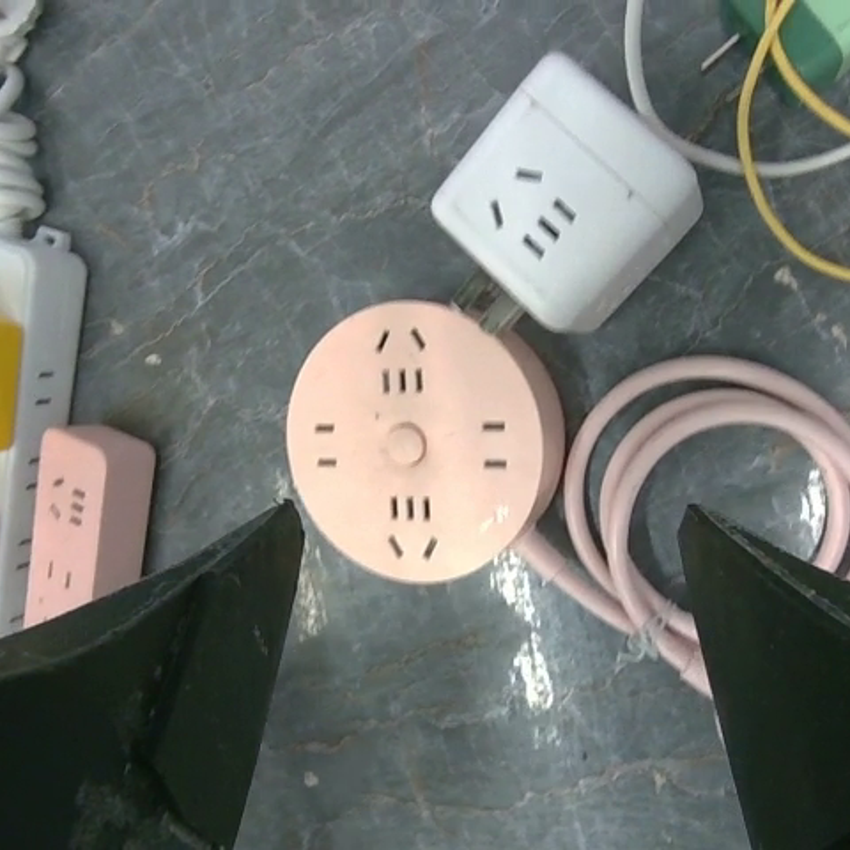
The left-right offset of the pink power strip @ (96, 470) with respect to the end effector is 0.168 m to the left.
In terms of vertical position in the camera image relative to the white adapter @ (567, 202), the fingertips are further down.
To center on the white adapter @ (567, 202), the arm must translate right.
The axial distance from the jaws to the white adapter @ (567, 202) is 0.088 m.
